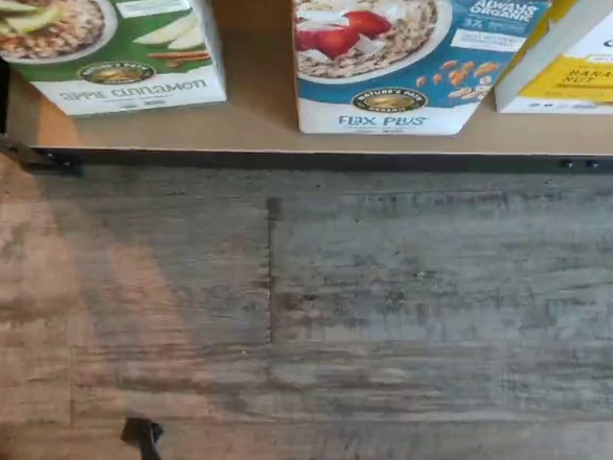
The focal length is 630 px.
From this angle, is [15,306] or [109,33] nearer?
[109,33]

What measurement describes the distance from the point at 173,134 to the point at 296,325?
0.20m

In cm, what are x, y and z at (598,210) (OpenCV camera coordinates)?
(26.3, -1.7, 57.1)

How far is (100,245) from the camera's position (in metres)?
0.57

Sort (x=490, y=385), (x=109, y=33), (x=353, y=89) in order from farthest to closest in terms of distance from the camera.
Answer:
(x=490, y=385) > (x=353, y=89) > (x=109, y=33)

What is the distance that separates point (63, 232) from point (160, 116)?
158mm

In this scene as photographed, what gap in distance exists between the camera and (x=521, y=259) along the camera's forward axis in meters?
0.57

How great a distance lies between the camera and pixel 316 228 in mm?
573

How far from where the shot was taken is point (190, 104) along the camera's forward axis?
496 millimetres

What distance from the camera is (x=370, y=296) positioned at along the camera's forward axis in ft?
1.85

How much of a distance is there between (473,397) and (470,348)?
43 mm

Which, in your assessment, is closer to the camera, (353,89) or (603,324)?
(353,89)

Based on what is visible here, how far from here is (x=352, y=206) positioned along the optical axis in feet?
1.89

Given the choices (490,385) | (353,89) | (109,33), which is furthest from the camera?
(490,385)

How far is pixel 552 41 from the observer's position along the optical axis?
38.8 centimetres

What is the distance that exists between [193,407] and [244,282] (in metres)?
0.12

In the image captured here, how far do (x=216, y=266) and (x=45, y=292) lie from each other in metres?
0.15

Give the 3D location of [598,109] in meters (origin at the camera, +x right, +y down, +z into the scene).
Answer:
(0.222, -0.091, 0.485)

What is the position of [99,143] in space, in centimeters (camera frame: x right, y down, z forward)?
(-16.4, -6.8, 50.3)

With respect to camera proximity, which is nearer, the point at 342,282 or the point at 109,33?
the point at 109,33

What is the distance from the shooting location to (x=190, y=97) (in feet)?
1.57

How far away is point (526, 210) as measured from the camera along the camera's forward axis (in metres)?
0.57

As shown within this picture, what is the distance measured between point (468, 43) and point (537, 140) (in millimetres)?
185
